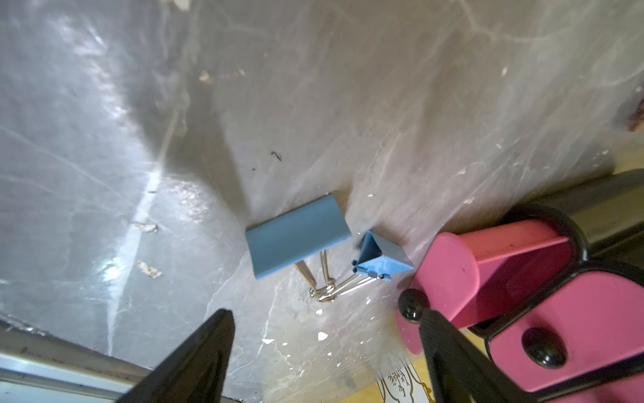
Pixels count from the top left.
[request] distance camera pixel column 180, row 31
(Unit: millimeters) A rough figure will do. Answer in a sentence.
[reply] From the lens, pixel column 180, row 31 is about 64 millimetres away.
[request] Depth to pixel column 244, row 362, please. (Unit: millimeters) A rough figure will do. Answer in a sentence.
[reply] The estimated depth of pixel column 244, row 362 from the camera is 223 millimetres.
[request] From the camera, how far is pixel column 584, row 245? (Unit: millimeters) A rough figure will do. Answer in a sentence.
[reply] The range from the camera to pixel column 584, row 245 is 179 millimetres.
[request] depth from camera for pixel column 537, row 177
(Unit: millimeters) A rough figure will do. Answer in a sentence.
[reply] From the viewpoint of this photo, pixel column 537, row 177 is 206 millimetres away.
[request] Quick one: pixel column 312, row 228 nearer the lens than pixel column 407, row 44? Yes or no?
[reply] no
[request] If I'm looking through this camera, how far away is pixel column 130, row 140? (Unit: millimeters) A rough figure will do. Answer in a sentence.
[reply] From the lens, pixel column 130, row 140 is about 76 millimetres away.
